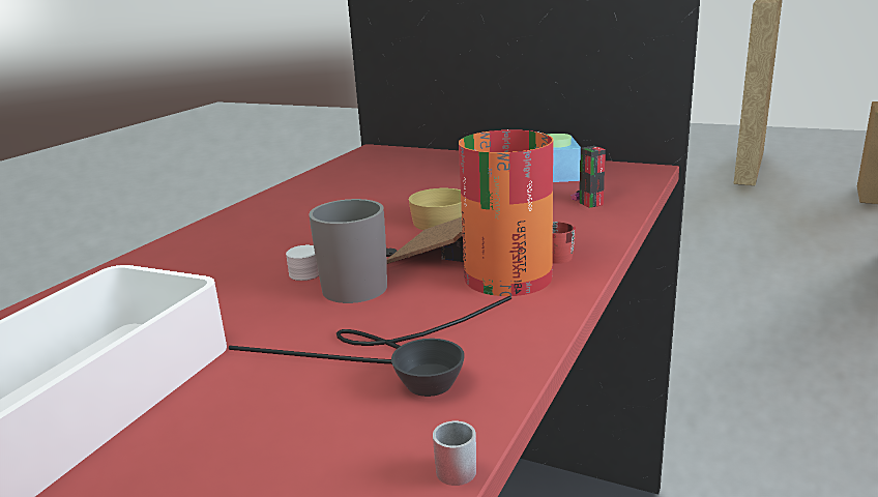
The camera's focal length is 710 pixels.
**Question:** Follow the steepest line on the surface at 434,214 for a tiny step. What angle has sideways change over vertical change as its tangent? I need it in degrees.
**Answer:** 6 degrees.

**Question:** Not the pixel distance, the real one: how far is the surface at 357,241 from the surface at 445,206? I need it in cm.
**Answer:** 24.8 cm.

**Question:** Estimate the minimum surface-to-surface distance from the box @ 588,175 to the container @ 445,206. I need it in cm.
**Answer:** 18.3 cm.

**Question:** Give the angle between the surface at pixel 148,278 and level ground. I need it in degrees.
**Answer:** 90 degrees.

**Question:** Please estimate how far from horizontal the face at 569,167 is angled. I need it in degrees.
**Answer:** 90 degrees.

